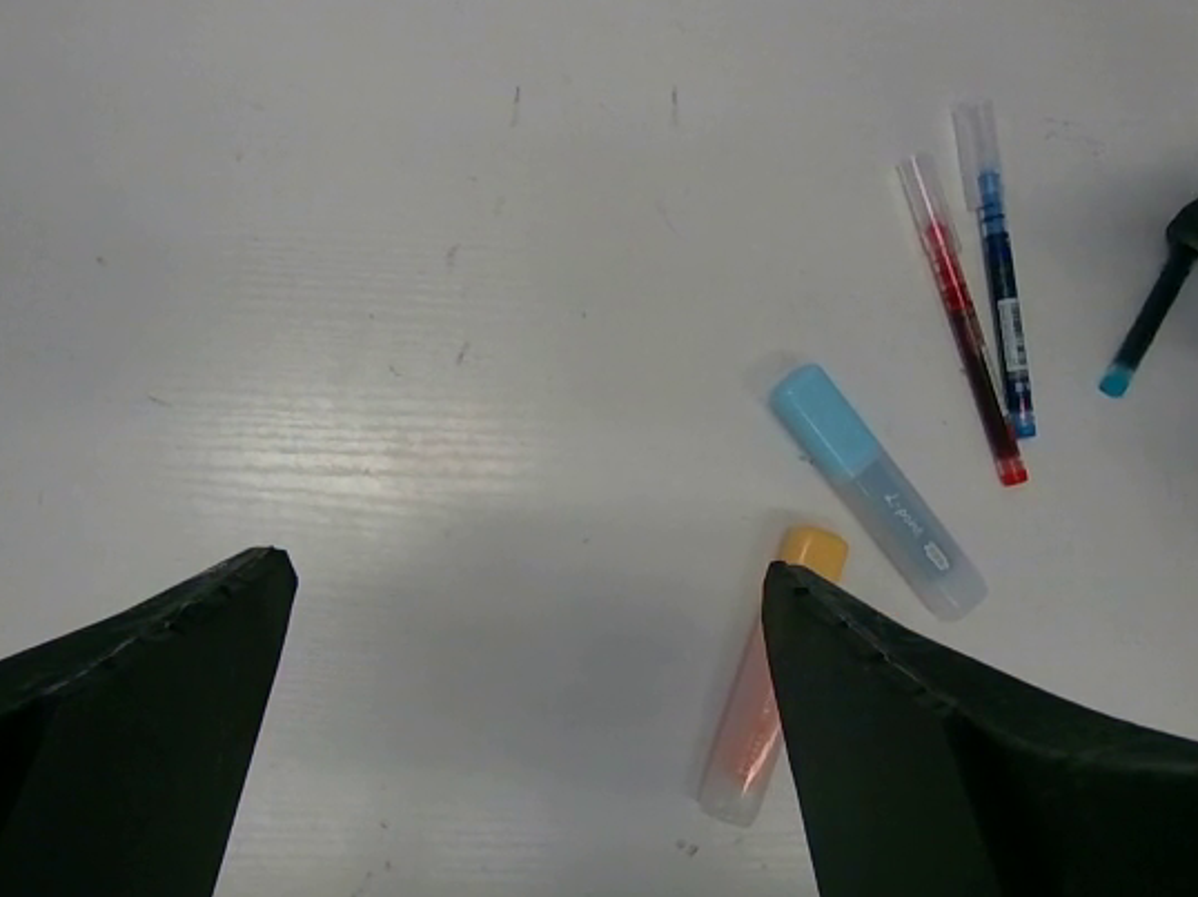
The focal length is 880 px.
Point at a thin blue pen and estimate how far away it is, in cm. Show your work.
Pixel: (974, 125)
Opposite edges: (971, 104), (1023, 436)
Apparent size = √((1023 − 971)² + (436 − 104)²) = 336 px
Physical size ≈ 14.1 cm
Depth = focal length × physical size ÷ apparent size = 880 × 14.1 ÷ 336 = 36.9 cm
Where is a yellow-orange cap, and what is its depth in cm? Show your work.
Pixel: (816, 548)
Opposite edges: (785, 539), (845, 562)
Apparent size = √((845 − 785)² + (562 − 539)²) = 64 px
Physical size ≈ 2.5 cm
Depth = focal length × physical size ÷ apparent size = 880 × 2.5 ÷ 64 = 34.4 cm
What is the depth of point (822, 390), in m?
0.338
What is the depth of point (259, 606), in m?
0.137
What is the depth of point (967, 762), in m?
0.075
